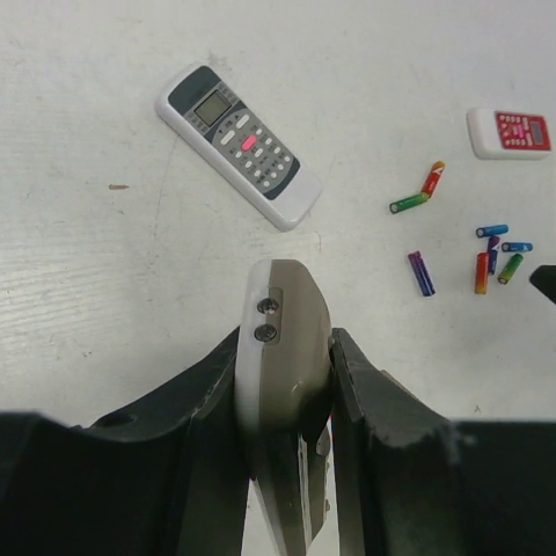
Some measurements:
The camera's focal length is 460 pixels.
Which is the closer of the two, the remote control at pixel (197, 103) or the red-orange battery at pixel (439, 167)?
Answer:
the remote control
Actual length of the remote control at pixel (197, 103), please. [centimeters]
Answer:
13.2 cm
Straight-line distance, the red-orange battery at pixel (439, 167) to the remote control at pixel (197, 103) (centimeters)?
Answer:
24.6 cm
